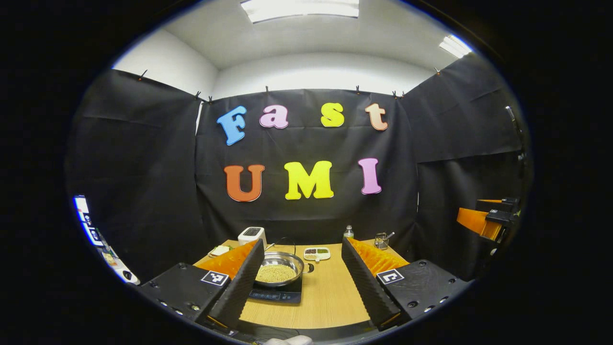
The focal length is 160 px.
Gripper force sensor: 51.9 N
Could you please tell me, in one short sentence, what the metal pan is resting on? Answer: The metal pan is on a flat black cooktop.
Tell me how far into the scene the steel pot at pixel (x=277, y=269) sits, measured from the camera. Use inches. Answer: 21.0 in
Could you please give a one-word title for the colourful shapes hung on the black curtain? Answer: Letters
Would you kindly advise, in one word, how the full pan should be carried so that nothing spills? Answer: Level
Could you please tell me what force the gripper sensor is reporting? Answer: The gripper force sensor reports 51.9 N.
